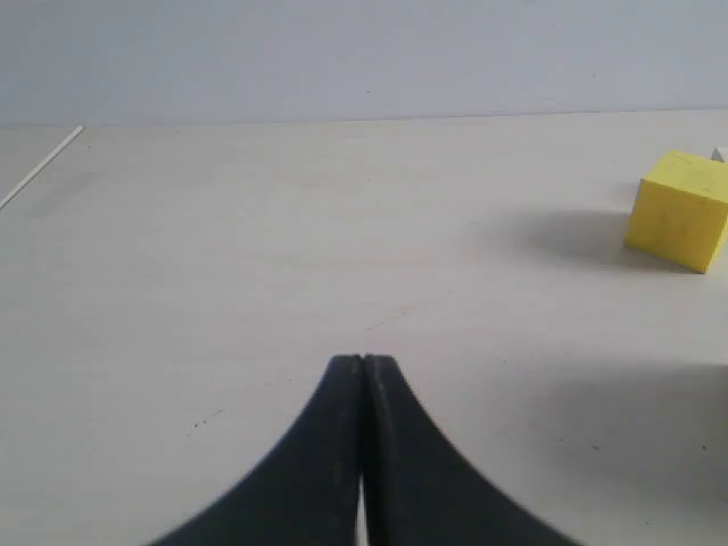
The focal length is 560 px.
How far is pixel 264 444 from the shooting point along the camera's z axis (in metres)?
0.308

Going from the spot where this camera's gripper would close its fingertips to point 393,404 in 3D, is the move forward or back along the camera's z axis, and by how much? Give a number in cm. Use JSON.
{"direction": "back", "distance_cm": 2.7}

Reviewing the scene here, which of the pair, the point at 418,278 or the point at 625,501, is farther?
the point at 418,278

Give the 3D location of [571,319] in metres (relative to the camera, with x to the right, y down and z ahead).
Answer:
(0.139, 0.047, 0.373)

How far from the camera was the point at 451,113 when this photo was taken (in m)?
0.658

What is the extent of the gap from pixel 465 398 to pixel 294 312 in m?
0.134

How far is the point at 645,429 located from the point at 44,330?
1.257 feet

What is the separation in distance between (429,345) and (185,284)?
191mm

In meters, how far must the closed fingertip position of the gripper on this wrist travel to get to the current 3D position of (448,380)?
0.227

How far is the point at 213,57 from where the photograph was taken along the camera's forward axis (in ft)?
2.050

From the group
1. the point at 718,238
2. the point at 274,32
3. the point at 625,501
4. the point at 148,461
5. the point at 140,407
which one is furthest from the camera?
the point at 274,32

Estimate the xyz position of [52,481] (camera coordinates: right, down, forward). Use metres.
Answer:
(-0.162, 0.122, 0.296)

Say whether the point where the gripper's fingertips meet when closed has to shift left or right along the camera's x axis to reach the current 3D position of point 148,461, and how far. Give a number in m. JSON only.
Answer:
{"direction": "left", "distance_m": 0.116}

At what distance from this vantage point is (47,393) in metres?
0.345

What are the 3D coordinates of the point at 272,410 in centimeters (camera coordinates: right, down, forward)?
(-5.2, 9.4, 32.5)

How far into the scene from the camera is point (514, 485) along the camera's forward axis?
28.1cm

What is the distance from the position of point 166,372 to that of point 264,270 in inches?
4.39

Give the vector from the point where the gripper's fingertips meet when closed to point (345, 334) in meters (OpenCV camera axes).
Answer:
(-0.013, 0.026, 0.252)

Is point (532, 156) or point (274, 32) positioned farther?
point (274, 32)

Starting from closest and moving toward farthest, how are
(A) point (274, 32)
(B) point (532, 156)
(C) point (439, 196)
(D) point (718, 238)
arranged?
(D) point (718, 238) → (C) point (439, 196) → (B) point (532, 156) → (A) point (274, 32)

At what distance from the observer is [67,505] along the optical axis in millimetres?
285

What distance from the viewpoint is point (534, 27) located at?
59.8 centimetres

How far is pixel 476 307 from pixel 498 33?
352 mm

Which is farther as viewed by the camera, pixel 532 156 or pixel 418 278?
pixel 532 156

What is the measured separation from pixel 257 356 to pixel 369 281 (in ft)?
0.334

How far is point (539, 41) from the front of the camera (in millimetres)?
606

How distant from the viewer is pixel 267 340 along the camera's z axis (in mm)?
371
